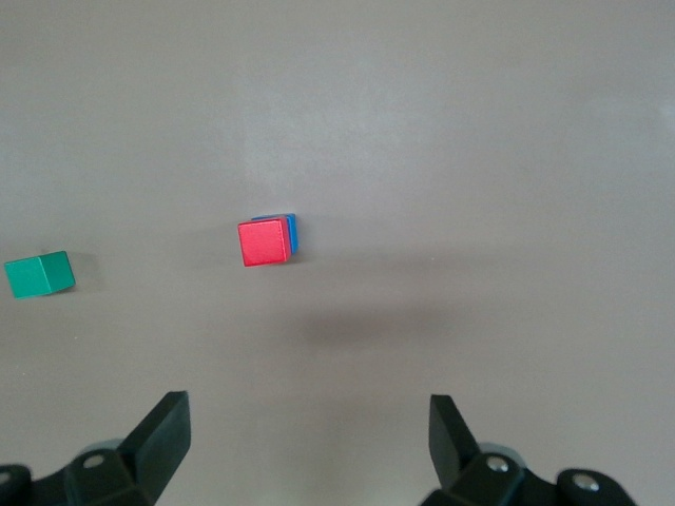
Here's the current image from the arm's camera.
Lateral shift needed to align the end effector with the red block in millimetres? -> 71 to the left
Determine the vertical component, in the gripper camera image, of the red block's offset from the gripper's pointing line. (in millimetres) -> 45 up
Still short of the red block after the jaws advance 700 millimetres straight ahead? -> no
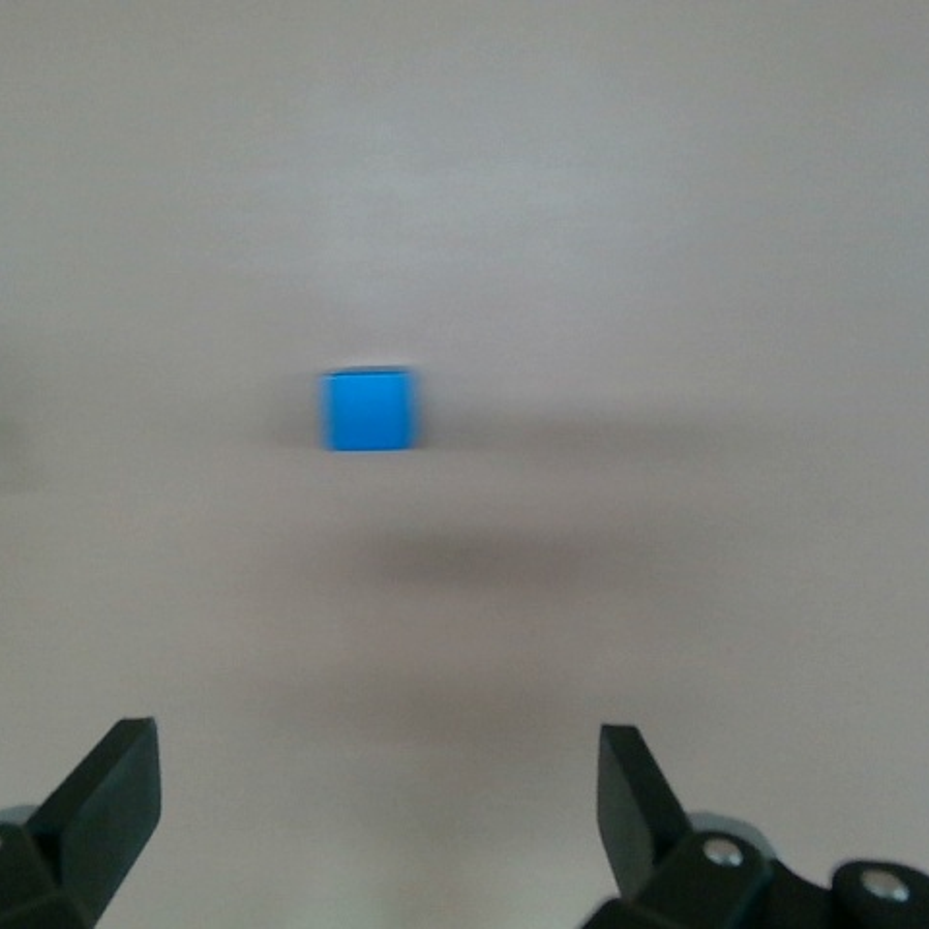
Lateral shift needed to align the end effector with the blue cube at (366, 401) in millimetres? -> 29 to the left
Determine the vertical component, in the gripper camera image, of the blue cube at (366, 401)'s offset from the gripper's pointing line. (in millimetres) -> 65 up
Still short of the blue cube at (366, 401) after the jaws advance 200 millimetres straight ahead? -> yes
